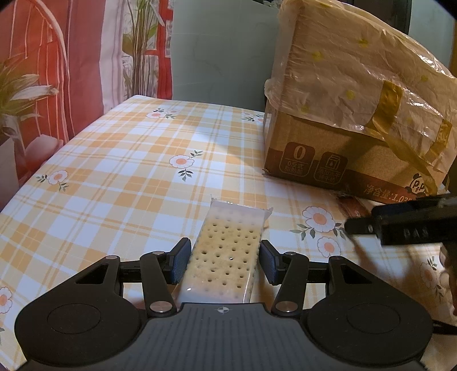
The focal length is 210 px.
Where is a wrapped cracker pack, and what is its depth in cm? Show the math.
Pixel: (226, 254)
Edges: (193, 247), (256, 263)
Size in the image = √((256 - 193)² + (263 - 247)²) = 65 px
True size ≈ 4.4 cm
Distance from the camera = focal length × true size / size in the image = 210 × 4.4 / 65 = 14.2 cm
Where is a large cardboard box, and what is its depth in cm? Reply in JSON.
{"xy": [357, 114], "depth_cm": 18.0}
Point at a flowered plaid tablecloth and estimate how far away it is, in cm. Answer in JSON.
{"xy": [114, 171], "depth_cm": 22.9}
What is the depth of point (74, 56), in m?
0.25
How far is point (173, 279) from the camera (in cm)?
10.1
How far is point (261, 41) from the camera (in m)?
1.19
